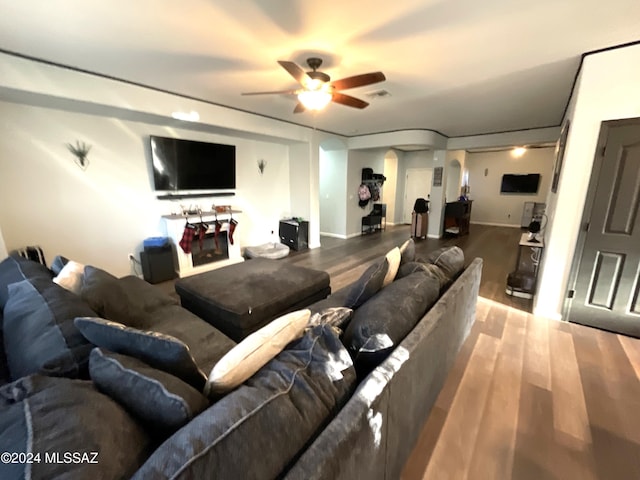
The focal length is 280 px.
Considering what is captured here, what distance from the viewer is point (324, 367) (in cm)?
99

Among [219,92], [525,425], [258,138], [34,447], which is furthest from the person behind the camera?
[258,138]

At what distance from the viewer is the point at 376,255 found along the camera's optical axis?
529 centimetres

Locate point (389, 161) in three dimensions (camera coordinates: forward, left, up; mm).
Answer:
(8898, -2236, 2525)

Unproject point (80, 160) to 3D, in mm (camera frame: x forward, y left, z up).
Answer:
(3408, 2951, 979)

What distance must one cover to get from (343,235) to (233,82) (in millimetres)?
4503

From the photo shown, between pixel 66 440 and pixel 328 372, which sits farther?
pixel 328 372

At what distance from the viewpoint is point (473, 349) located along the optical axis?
2357 mm

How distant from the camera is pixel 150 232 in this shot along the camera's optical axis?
4.14 m

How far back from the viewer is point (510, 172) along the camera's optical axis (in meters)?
8.30

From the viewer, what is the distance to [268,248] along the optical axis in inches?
211

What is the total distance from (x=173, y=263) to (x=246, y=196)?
6.06 feet

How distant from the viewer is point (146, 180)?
3.98 metres

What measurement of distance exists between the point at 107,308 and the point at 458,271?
2.40m

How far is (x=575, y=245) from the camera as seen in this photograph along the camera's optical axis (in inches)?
105

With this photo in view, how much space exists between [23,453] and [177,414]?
0.28 meters

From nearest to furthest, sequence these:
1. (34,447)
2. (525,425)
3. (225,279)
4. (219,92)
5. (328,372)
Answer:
(34,447)
(328,372)
(525,425)
(225,279)
(219,92)

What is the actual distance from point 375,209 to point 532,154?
4727 mm

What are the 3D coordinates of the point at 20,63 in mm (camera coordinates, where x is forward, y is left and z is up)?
(2492, 2698, 1590)

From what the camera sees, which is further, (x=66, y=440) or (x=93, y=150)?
(x=93, y=150)

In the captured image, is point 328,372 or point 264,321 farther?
point 264,321

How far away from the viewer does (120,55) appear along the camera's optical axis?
248cm

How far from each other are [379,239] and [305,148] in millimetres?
2806
